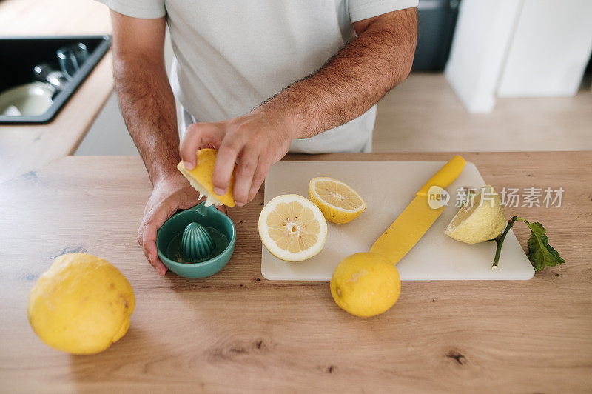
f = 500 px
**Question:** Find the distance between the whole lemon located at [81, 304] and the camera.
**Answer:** I'd estimate 43.6 centimetres.

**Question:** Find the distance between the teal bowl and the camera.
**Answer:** I'd estimate 56.3 centimetres.

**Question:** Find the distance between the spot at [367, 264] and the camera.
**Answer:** I'd estimate 48.4 centimetres.

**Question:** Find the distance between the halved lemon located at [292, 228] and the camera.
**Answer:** I'd estimate 53.3 centimetres.

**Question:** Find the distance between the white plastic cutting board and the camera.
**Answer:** I'd estimate 60.5 centimetres.

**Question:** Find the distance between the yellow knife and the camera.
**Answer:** I'd estimate 59.3 centimetres.

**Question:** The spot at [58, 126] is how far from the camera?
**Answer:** Roughly 78.1 centimetres.

